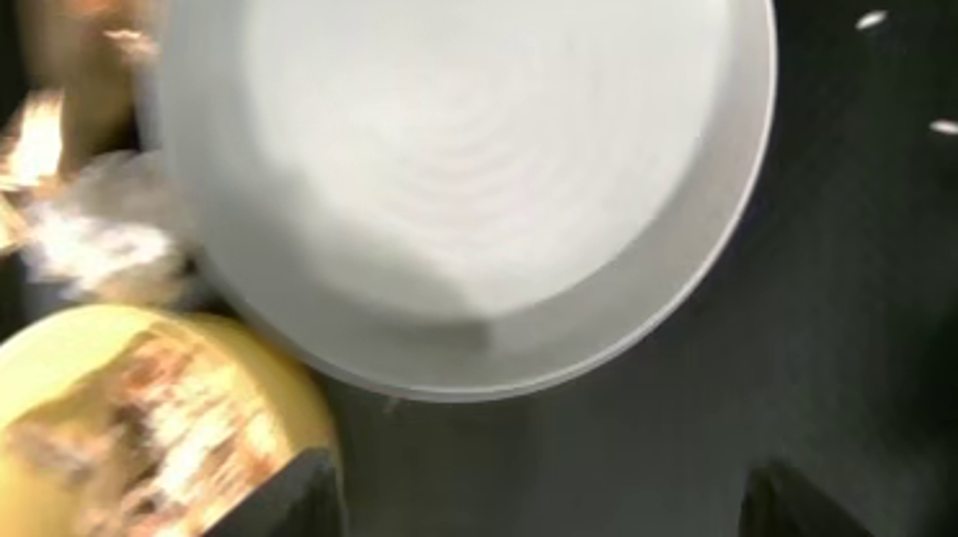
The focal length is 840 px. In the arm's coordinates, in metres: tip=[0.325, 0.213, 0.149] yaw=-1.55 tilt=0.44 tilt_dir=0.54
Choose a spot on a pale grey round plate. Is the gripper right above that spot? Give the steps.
Pale grey round plate: at (463, 83)
Where the gripper would land: (650, 283)
Gap right in the picture: about -0.059 m
Gap up in the picture: about 0.058 m
Picture right, in the arm's axes = (cos(yaw), sin(yaw)) = (cos(-1.55), sin(-1.55)) = (0.021, -1.000)
Picture up, in the arm's axes = (-sin(yaw), cos(yaw)) = (1.000, 0.021)
Move = gap right * picture right + gap up * picture up = -0.059 * (0.021, -1.000) + 0.058 * (1.000, 0.021) = (0.057, 0.060) m
New position = tip + move = (0.325, 0.213) + (0.057, 0.060) = (0.382, 0.273) m
Distance to move = sqrt(0.057^2 + 0.060^2) = 0.083 m
Lined up (within 0.02 m)? 0.083 >= 0.02, so no
